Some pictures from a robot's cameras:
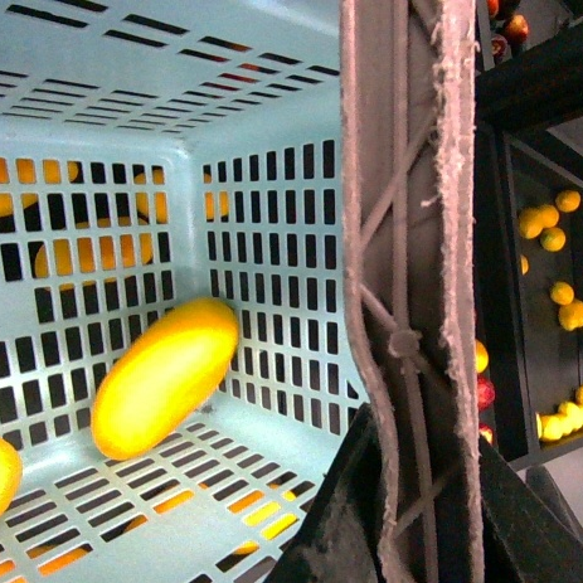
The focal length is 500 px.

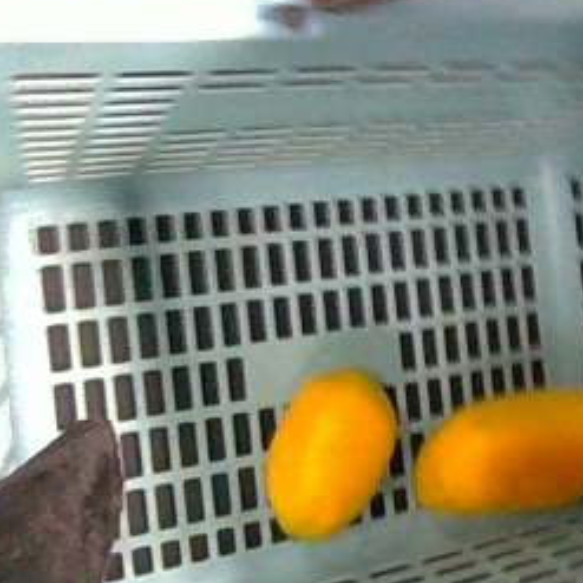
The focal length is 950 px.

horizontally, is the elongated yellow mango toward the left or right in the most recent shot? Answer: right
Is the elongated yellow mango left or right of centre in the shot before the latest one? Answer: left
